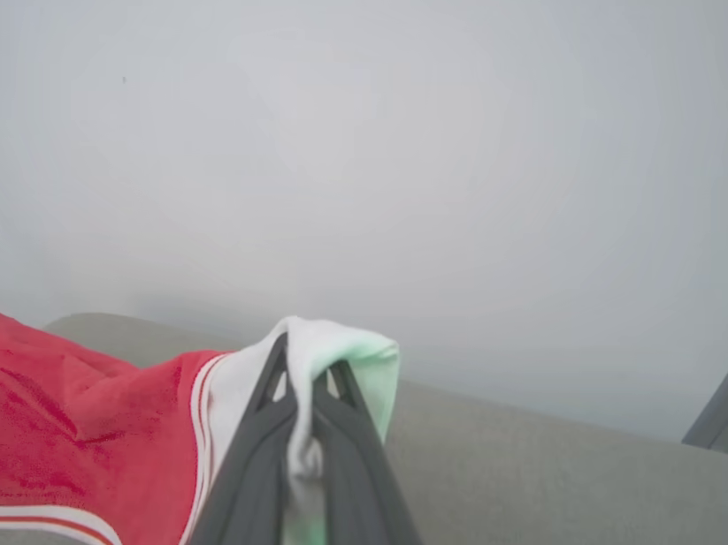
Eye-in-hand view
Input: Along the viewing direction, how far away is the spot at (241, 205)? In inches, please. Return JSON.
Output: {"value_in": 23.9}
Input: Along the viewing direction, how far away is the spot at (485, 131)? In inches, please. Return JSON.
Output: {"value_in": 18.8}
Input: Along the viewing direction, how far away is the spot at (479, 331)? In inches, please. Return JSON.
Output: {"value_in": 25.0}
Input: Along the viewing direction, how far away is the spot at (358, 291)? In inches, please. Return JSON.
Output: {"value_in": 25.4}
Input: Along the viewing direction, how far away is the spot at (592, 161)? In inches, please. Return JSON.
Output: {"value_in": 18.5}
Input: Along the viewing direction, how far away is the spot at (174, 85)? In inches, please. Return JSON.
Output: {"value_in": 20.7}
